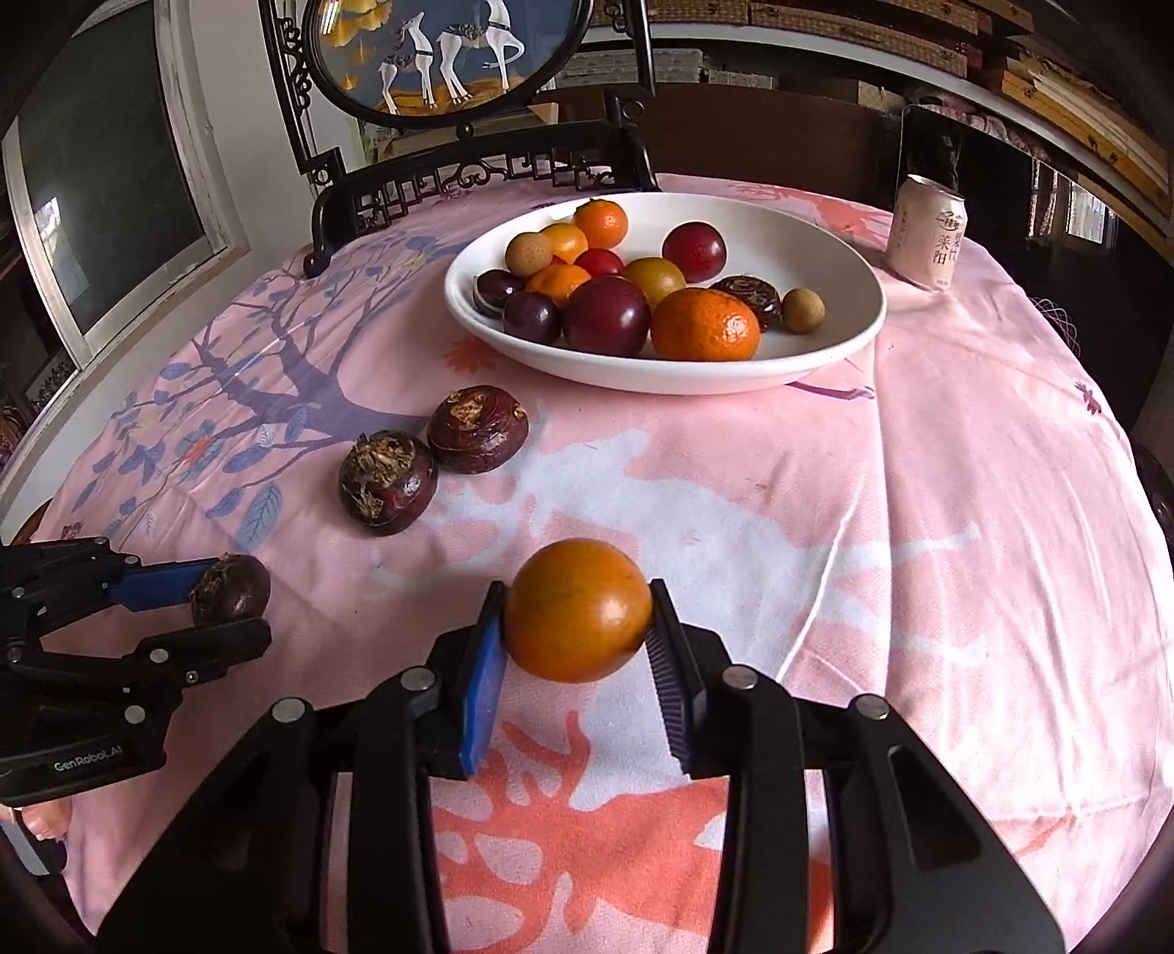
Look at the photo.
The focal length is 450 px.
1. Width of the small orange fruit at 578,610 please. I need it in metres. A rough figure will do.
0.04 metres
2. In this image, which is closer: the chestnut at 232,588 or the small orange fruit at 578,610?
the small orange fruit
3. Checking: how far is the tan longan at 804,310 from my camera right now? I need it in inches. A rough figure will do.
8 inches
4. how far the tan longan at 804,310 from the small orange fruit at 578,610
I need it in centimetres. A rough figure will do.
19 centimetres
